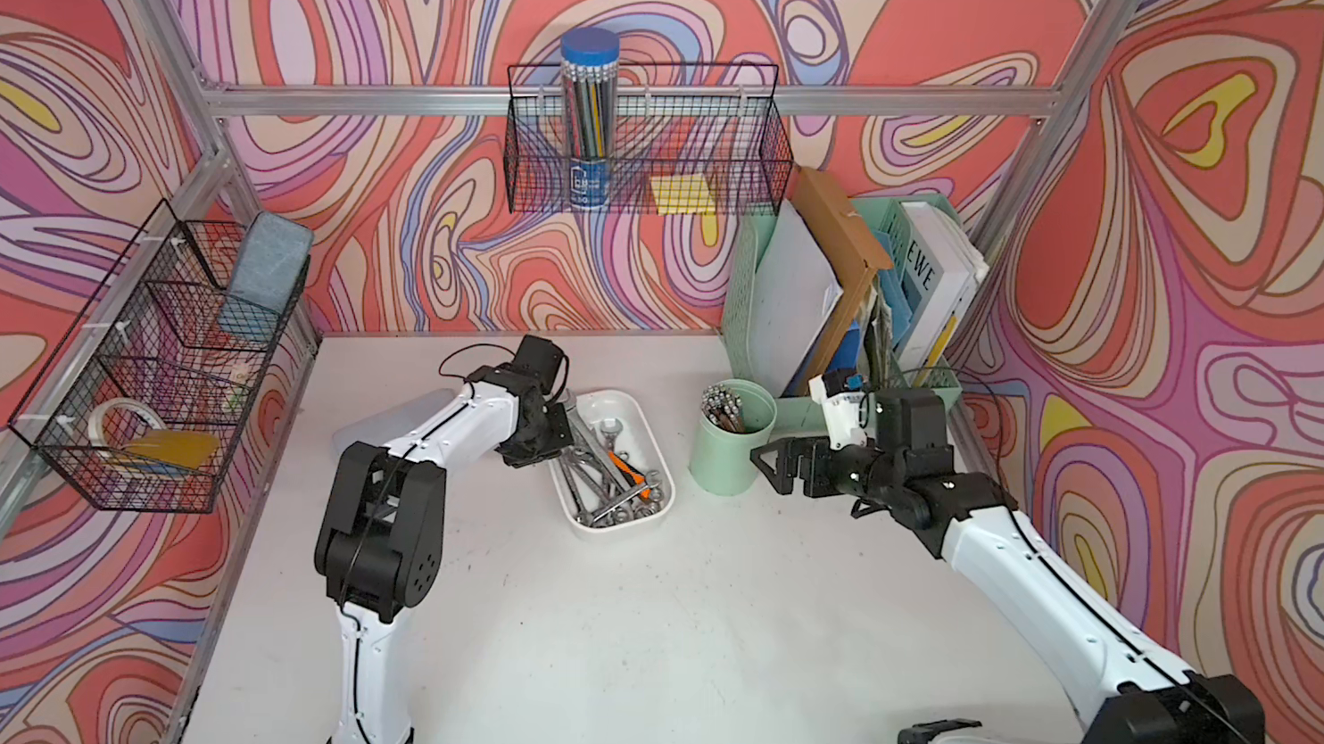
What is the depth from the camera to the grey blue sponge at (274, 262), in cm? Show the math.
Opposite edges: (257, 303), (290, 220)
Actual span ≈ 11.3 cm
Span in the image = √((290 − 257)² + (303 − 220)²) = 89 px
Focal length ≈ 650 px
Depth = focal length × actual span / span in the image = 650 × 11.3 / 89 = 82.5 cm
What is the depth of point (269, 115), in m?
0.942
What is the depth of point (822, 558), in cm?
94.6
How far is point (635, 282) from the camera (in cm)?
118.7
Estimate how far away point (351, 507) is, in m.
0.555
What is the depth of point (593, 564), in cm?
93.8
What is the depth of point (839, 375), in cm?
74.7
